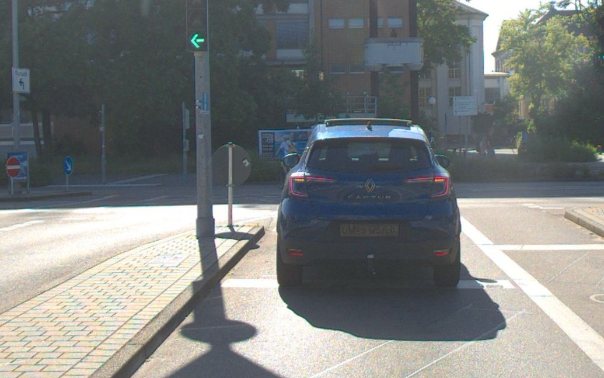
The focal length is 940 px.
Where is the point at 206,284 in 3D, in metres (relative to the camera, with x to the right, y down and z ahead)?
(-0.87, 0.83, 8.84)

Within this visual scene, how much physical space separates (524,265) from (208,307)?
4.06 m

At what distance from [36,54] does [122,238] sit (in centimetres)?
3619

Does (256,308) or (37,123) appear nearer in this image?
(256,308)

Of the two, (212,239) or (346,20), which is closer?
(212,239)

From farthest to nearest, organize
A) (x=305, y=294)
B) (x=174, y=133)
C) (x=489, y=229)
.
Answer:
(x=174, y=133) → (x=489, y=229) → (x=305, y=294)

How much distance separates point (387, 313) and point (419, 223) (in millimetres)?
936

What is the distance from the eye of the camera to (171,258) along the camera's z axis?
1030cm

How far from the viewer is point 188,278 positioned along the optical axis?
9.15 meters

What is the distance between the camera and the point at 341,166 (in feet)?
28.2

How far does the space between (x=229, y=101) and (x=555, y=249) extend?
4147cm

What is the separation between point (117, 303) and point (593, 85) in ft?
107

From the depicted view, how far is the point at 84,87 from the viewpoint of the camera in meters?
51.0

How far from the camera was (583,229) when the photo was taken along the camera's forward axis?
551 inches

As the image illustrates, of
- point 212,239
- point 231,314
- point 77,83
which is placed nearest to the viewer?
point 231,314

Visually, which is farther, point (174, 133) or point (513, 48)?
point (513, 48)

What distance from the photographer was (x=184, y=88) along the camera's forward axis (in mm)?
50293

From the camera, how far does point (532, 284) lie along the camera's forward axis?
922cm

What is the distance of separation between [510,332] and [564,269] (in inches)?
136

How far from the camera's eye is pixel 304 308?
322 inches

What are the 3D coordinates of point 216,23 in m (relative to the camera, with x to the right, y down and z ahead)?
(-4.76, -8.84, 52.93)

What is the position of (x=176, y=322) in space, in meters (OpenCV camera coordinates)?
(-0.93, 0.95, 7.28)

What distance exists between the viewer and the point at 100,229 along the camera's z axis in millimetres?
15977
